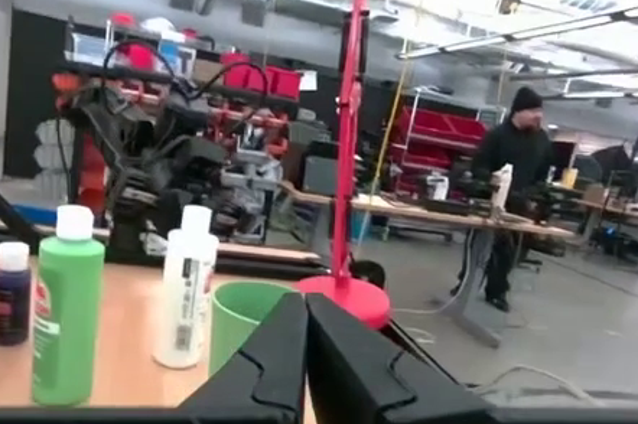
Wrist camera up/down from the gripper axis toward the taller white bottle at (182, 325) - down
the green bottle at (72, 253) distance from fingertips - 0.291 m
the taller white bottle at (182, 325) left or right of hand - left
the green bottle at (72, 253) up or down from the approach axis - down
